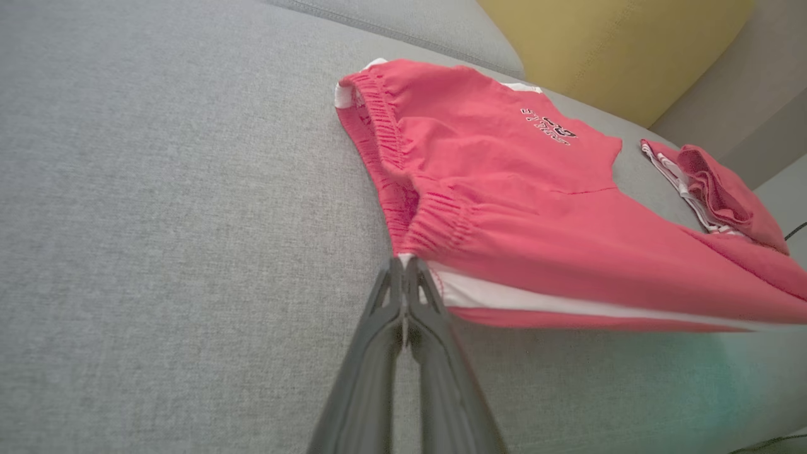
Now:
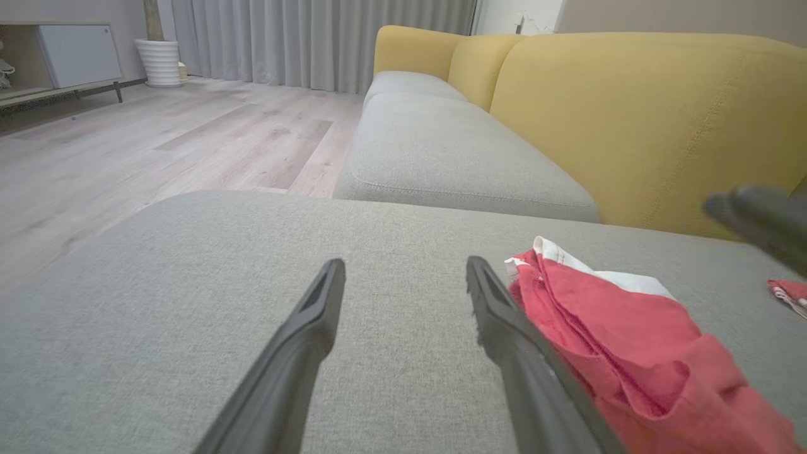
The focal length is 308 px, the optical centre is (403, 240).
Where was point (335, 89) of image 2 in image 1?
out of view
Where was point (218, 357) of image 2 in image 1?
[105, 94]
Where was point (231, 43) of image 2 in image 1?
out of view
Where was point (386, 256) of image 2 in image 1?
[300, 47]
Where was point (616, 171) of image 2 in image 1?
[551, 40]
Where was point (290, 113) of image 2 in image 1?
out of view
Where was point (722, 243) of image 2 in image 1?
[616, 116]
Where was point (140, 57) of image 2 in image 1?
out of view
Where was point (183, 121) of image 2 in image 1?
out of view
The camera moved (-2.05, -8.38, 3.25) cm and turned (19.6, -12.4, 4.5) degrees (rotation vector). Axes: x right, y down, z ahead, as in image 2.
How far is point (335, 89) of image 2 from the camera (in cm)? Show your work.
In image 1: out of view, so can't triangulate
Depth by eye ≈ 346.1 cm
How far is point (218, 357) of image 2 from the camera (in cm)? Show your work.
In image 1: (105, 94)
Lens distortion: too large to triangulate
Depth by eye ≈ 20.1 cm
